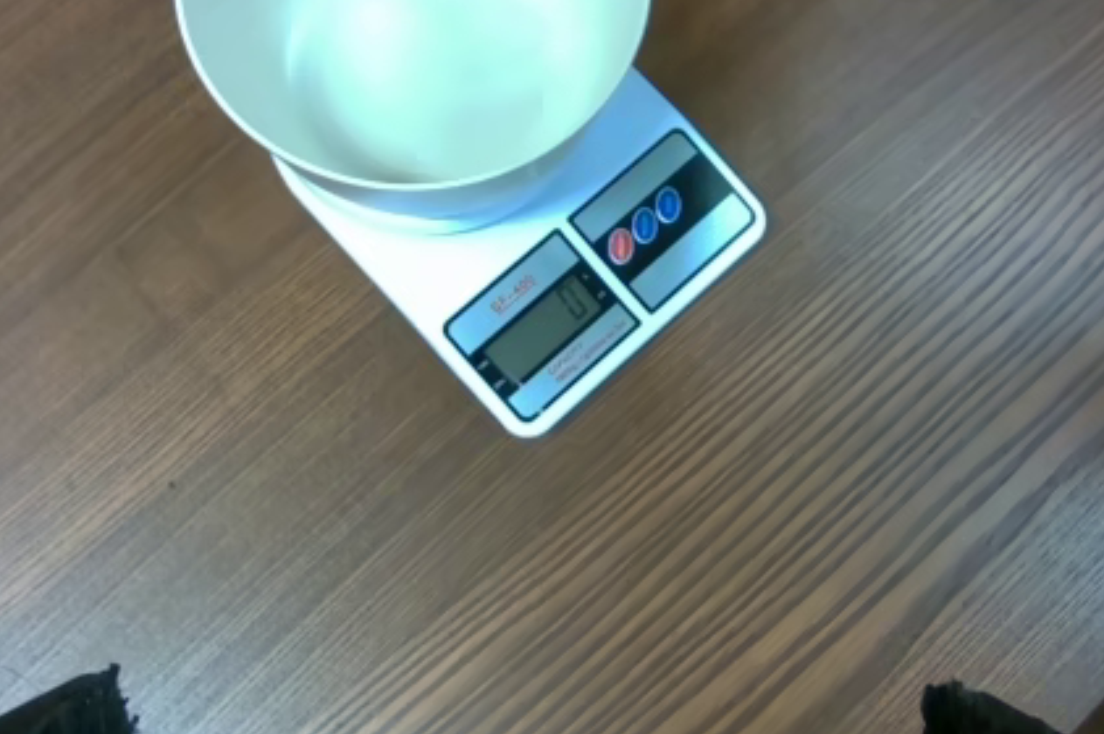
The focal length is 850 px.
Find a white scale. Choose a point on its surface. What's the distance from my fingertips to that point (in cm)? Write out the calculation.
Where the fingertips would meet: at (537, 725), depth ≈ 9.5 cm
White scale: at (546, 292), depth ≈ 36.5 cm
Ahead = object depth − fingertip depth = 36.5 − 9.5 = 27.0 cm
Right of the fingertips ≈ 0.1 cm
Down from the fingertips ≈ -9.0 cm
Straight-line distance = √(ahead² + right² + down²) = √(27.0² + 0.1² + (-9.0)²) = 28.5 cm
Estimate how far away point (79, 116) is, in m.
0.393
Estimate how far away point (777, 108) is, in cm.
40.7
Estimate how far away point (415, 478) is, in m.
0.372
